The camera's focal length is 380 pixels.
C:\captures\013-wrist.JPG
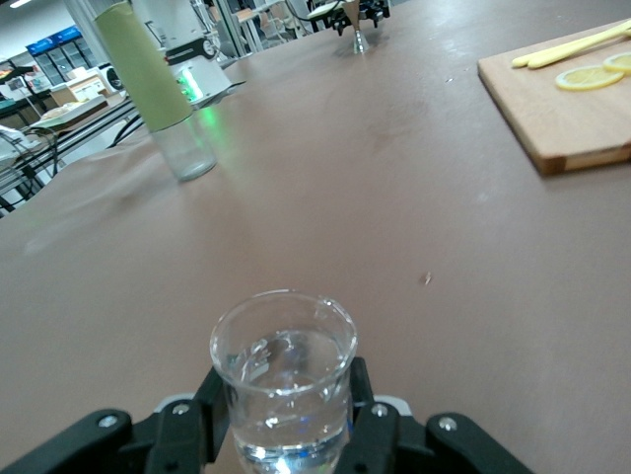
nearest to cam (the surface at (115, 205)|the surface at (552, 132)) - The surface at (552, 132)
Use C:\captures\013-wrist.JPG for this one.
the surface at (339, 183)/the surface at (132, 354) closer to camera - The surface at (132, 354)
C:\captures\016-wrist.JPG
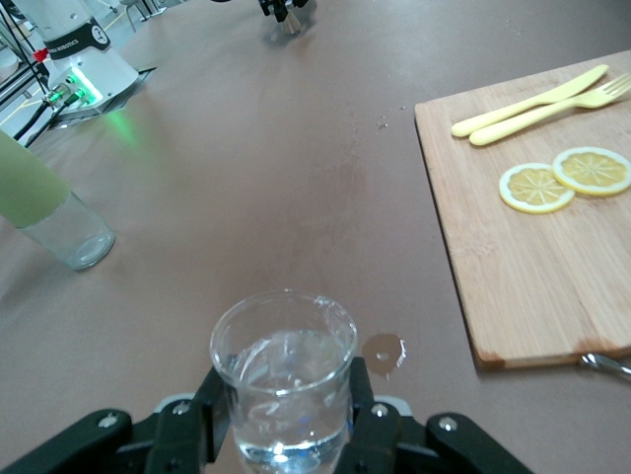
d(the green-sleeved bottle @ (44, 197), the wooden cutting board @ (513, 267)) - 18.8 inches
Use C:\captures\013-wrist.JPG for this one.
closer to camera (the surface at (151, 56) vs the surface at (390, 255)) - The surface at (390, 255)
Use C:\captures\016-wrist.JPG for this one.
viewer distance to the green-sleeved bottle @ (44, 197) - 16.6 inches
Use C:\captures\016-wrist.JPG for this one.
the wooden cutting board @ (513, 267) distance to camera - 11.3 inches
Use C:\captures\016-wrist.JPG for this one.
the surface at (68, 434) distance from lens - 4.1 inches
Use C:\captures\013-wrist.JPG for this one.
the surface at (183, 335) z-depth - 11.6 inches
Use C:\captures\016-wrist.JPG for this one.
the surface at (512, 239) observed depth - 11.9 inches
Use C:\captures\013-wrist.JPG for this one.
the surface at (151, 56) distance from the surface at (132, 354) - 15.7 inches
